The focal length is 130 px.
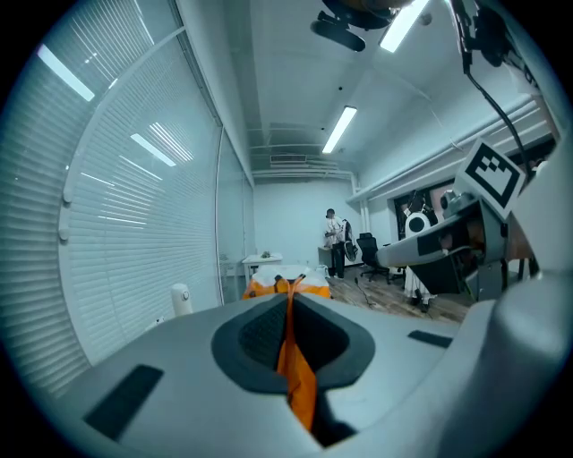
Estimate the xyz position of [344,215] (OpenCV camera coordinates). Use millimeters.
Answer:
(1662, -357, 3772)

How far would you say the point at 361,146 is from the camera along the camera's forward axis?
9.956 ft

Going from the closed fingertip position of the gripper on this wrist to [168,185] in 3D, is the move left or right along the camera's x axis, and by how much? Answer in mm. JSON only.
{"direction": "left", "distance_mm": 654}

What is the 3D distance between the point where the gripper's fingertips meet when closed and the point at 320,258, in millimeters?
3684

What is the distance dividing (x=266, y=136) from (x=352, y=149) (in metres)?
2.340

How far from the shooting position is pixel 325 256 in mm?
3600

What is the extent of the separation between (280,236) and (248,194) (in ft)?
4.456

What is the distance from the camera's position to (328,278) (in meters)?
2.936

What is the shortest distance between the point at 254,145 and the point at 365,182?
315.9 cm

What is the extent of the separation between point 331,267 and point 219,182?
331.3cm

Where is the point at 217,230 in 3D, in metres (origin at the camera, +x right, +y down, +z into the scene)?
(-0.659, 0.030, 1.165)

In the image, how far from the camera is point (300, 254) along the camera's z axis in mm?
3539

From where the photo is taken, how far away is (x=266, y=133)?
2.631m

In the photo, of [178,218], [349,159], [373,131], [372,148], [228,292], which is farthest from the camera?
[349,159]

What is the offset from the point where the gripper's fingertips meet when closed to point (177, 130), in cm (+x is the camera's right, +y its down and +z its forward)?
(-67.7, -64.5, 45.7)

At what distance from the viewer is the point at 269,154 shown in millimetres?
3195

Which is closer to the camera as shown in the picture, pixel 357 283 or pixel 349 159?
pixel 357 283

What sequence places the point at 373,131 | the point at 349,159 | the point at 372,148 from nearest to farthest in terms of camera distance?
1. the point at 373,131
2. the point at 372,148
3. the point at 349,159

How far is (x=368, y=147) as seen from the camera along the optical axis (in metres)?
3.022

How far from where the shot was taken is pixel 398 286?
1.922 metres

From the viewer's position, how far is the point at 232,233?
1627 mm

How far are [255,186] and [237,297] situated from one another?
283.9 centimetres

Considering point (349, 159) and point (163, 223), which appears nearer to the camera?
point (163, 223)

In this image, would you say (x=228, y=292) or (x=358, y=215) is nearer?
(x=228, y=292)

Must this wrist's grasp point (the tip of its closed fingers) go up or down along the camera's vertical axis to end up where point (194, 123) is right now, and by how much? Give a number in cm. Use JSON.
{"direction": "up", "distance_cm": 82.9}

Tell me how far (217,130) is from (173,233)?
1.181m

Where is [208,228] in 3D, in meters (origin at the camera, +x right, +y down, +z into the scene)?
(-0.665, 0.012, 1.023)
